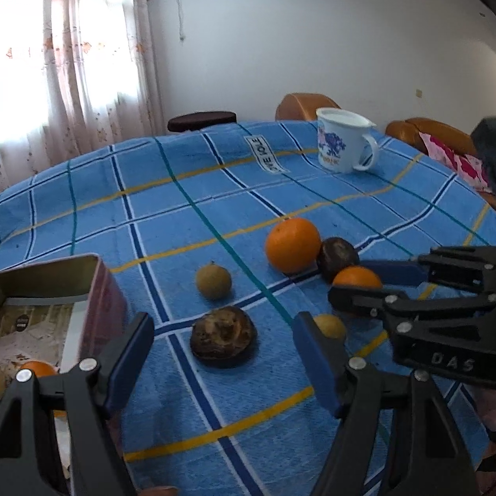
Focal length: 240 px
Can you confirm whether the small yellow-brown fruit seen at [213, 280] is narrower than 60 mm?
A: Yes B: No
A: Yes
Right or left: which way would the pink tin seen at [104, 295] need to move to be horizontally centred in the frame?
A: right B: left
A: right
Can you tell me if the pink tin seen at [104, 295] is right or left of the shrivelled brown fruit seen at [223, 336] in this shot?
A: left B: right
A: left
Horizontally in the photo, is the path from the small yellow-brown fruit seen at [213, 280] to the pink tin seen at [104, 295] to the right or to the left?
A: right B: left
B: left
